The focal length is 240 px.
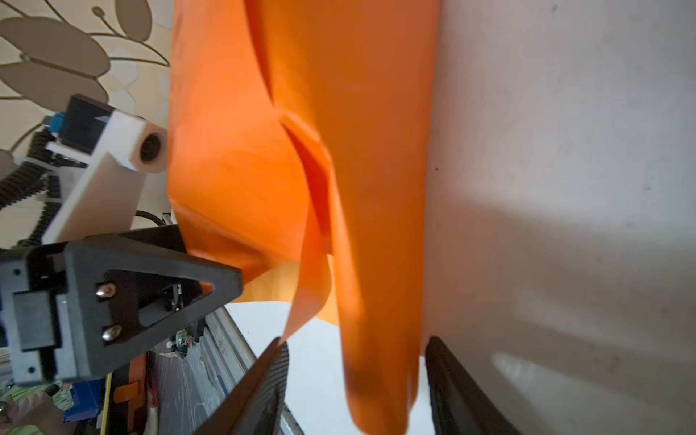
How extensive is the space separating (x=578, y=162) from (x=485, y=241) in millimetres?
36

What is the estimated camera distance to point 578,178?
7.4 centimetres

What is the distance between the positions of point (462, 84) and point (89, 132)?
0.21m

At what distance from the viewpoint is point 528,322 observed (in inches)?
3.29

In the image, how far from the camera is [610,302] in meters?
0.07

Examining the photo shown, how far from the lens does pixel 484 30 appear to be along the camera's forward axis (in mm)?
94

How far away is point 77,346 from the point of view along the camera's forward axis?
0.12 m

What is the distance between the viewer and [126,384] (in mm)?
548

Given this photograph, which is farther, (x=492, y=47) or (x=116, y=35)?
(x=116, y=35)

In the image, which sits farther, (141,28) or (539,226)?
(141,28)

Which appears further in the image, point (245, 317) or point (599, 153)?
point (245, 317)

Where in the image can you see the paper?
(358,150)

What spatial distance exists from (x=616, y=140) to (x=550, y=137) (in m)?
0.01

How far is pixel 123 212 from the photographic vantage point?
0.16m

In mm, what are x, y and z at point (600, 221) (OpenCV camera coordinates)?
(71, 3, 71)

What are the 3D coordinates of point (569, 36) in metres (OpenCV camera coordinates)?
(0.067, -0.052, 0.076)

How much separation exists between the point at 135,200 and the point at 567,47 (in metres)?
0.24

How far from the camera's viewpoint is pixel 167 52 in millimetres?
556
